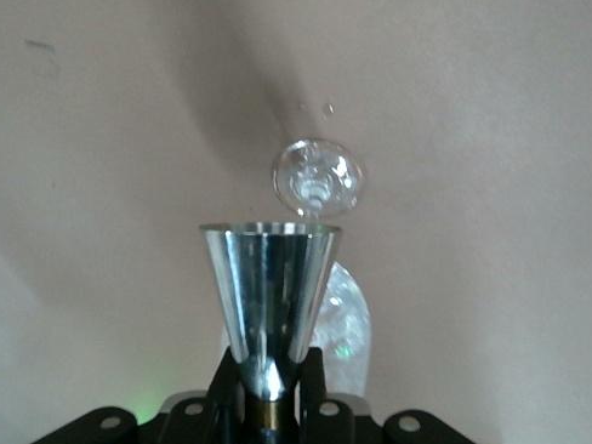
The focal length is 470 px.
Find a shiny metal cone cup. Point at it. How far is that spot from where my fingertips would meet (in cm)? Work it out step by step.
Where the fingertips would meet: pixel (272, 392), depth ~ 16.4 cm
Shiny metal cone cup: pixel (269, 265), depth ~ 11.6 cm
Forward = object depth - fingertip depth = 11.6 - 16.4 = -4.8 cm
Right of the fingertips ~ 0.2 cm
Down from the fingertips ~ -5.0 cm
Distance = sqrt(forward**2 + right**2 + down**2) = sqrt((-4.8)**2 + 0.2**2 + (-5.0)**2) = 6.9 cm
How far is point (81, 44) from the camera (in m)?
0.310
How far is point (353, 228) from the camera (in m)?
0.384
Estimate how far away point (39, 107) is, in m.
0.344
